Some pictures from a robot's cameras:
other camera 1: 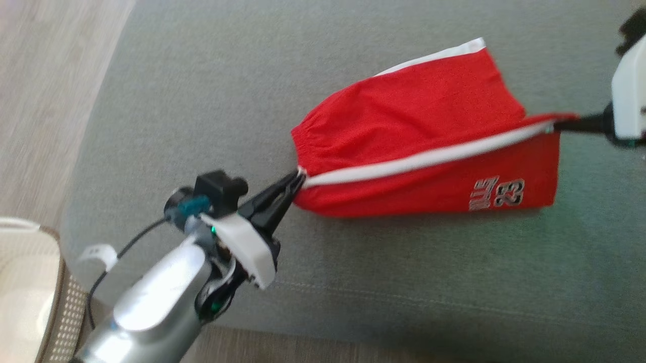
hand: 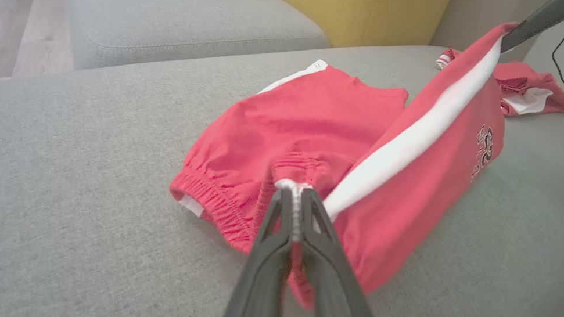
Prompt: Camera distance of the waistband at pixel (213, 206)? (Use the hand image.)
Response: 18.4 cm

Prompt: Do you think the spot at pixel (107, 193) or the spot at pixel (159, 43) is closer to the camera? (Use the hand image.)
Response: the spot at pixel (107, 193)

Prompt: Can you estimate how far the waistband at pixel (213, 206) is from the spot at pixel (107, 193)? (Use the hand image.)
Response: 9.9 cm

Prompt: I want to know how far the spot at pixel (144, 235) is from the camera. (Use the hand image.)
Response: 20.0 cm

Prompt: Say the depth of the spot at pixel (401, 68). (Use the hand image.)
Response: 48.7 cm

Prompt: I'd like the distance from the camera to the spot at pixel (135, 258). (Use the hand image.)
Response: 18.8 cm

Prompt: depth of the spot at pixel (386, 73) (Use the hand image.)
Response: 45.9 cm

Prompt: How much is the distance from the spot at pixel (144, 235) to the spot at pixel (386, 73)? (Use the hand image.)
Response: 41.8 cm

